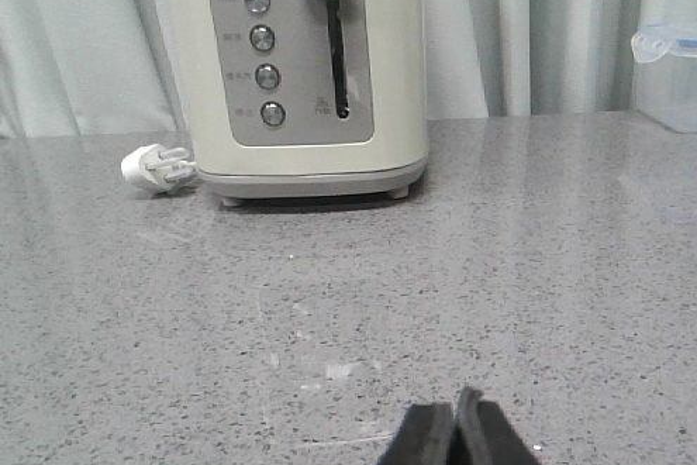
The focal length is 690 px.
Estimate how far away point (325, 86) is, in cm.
39.8
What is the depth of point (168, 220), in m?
0.434
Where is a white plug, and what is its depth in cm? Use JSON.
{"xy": [155, 168], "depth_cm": 45.8}
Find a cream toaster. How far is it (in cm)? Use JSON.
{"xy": [302, 73], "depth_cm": 39.4}
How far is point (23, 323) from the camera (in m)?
0.317
